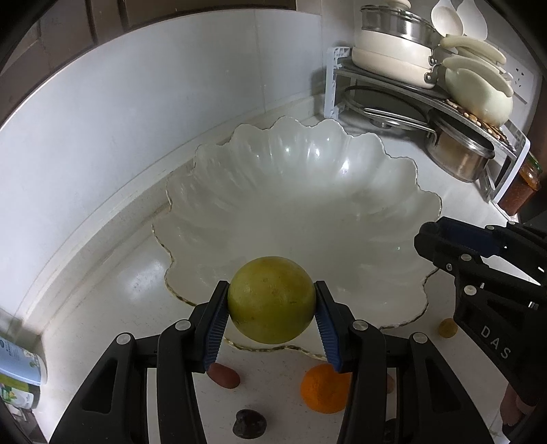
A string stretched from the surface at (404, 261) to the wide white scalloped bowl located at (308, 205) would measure 5 inches.
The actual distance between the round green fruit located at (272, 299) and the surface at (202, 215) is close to 6 inches.
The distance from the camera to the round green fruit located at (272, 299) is 3 inches.
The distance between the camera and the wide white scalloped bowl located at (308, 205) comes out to 10 inches.
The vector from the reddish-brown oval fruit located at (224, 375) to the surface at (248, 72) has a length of 15 inches.
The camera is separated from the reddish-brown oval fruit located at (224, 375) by 6 inches.
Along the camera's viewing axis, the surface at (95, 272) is 9 inches out.
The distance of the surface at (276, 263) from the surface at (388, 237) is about 6 inches.
